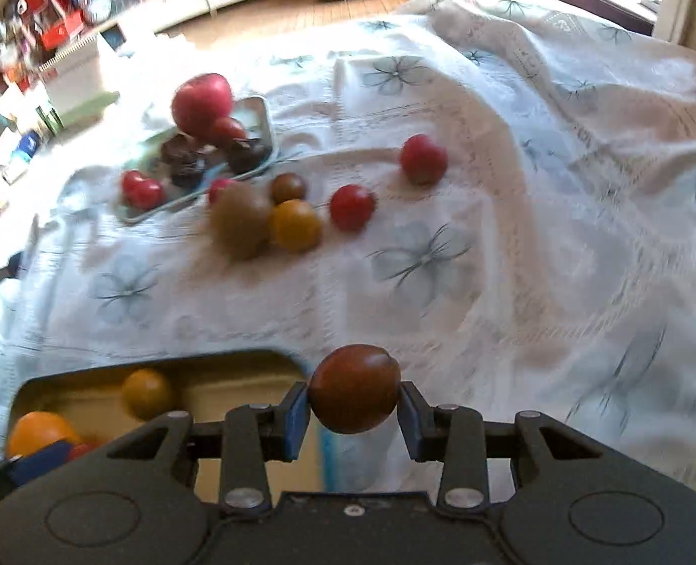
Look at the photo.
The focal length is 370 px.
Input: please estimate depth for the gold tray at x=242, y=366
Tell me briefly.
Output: 9.0 inches.
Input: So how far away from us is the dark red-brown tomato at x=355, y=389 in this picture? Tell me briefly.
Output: 4.6 inches.
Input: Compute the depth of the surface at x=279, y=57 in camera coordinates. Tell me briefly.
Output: Roughly 19.5 inches from the viewpoint.
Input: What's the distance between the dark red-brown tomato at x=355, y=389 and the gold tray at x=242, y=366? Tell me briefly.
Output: approx 5.3 inches
